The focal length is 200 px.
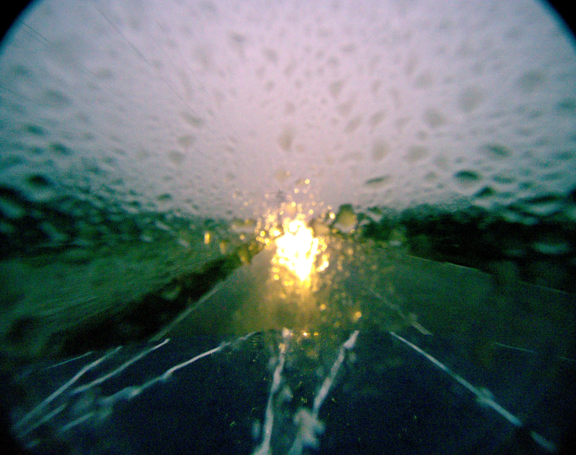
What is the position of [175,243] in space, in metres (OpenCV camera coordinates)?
(-34.19, 4.20, 60.62)

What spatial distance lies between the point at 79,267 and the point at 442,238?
42.7 metres

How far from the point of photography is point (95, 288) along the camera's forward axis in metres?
16.6

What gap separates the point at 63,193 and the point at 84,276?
5356 cm

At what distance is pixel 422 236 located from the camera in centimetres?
2494

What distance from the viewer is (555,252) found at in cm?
1198

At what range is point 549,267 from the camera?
896 centimetres

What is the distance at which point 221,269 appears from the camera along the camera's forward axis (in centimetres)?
821

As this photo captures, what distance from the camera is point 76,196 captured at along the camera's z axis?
51.3m

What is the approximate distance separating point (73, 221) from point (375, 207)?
7006 cm

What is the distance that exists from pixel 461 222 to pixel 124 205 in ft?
242

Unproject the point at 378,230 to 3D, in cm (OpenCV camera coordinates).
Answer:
(1776, 17, 4035)

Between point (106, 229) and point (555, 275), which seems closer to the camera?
point (555, 275)

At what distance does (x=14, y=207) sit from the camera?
35638 mm

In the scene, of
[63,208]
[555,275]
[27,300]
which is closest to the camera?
[555,275]

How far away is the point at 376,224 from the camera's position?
1898 inches

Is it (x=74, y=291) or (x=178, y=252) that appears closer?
(x=74, y=291)

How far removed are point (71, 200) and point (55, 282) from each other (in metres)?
47.5

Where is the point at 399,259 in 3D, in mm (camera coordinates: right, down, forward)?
(5309, 1416, 9741)

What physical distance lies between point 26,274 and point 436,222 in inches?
1849

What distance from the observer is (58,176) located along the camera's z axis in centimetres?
4800

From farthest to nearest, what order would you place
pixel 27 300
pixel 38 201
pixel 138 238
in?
pixel 138 238 → pixel 38 201 → pixel 27 300

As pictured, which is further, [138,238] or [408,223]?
[138,238]
